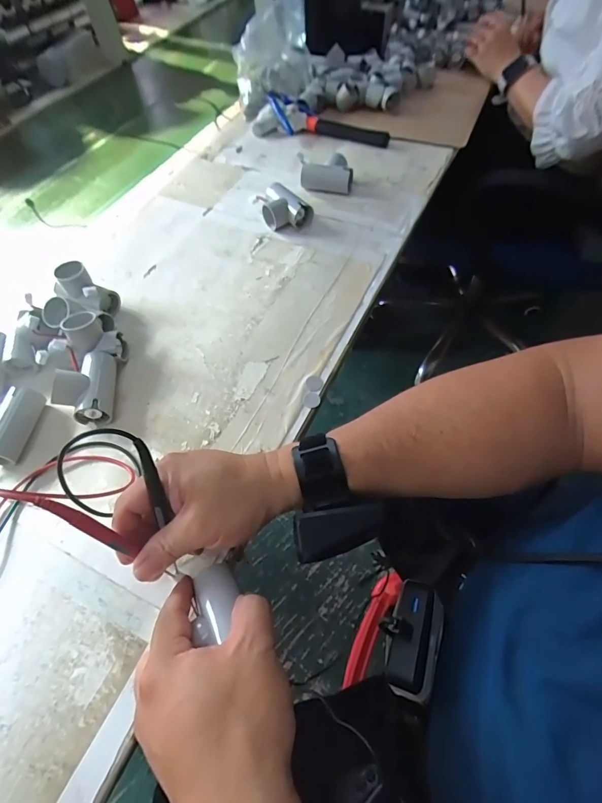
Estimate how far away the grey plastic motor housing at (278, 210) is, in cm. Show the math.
Endpoints: (272, 184), (302, 228)
True size: about 7.6 cm
Size in pixels = sqrt((302 - 272)^2 + (228 - 184)^2) = 53 px
Focal length: about 400 px
Distance = focal length * true size / size in pixels = 400 * 7.6 / 53 = 57.4 cm
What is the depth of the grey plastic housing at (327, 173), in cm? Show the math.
Endpoints: (300, 173), (353, 173)
True size: about 7.9 cm
Size in pixels = 353 - 300 = 53 px
Distance = focal length * true size / size in pixels = 400 * 7.9 / 53 = 59.6 cm
